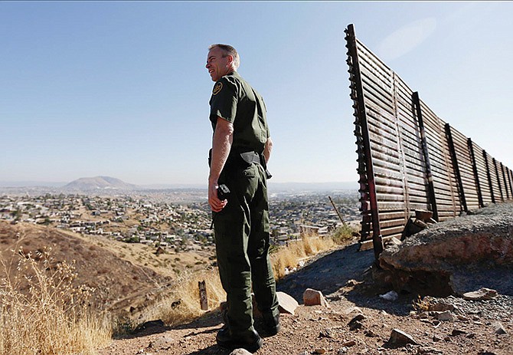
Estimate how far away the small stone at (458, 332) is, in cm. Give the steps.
Endpoints: (450, 335), (465, 331)
Physical span ≈ 11.1 cm
Apparent span = √((465 - 450)² + (335 - 331)²) = 16 px
Focal length ≈ 300 px
Depth = focal length × physical span / apparent span = 300 × 11.1 / 16 = 208.1 cm
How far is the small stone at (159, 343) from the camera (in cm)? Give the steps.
Endpoints: (148, 346), (174, 340)
Physical span ≈ 22.9 cm
Apparent span = √((174 - 148)² + (346 - 340)²) = 27 px
Depth = focal length × physical span / apparent span = 300 × 22.9 / 27 = 254.4 cm
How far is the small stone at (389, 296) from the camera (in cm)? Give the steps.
Endpoints: (380, 298), (397, 293)
Physical span ≈ 20.0 cm
Apparent span = √((397 - 380)² + (298 - 293)²) = 18 px
Depth = focal length × physical span / apparent span = 300 × 20.0 / 18 = 333.3 cm
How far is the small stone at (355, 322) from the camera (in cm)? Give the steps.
Endpoints: (349, 329), (365, 316)
Physical span ≈ 17.2 cm
Apparent span = √((365 - 349)² + (329 - 316)²) = 21 px
Depth = focal length × physical span / apparent span = 300 × 17.2 / 21 = 245.7 cm
